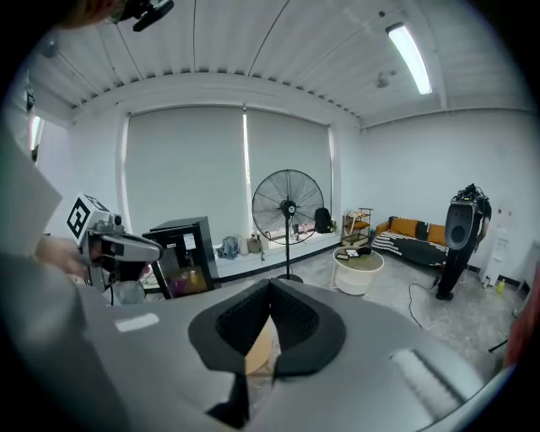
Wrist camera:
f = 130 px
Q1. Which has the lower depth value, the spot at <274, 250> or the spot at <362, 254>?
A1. The spot at <362, 254>

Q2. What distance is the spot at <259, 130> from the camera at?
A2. About 1.74 m

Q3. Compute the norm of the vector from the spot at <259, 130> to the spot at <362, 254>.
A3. About 2.25 m

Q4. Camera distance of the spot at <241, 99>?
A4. About 1.46 m

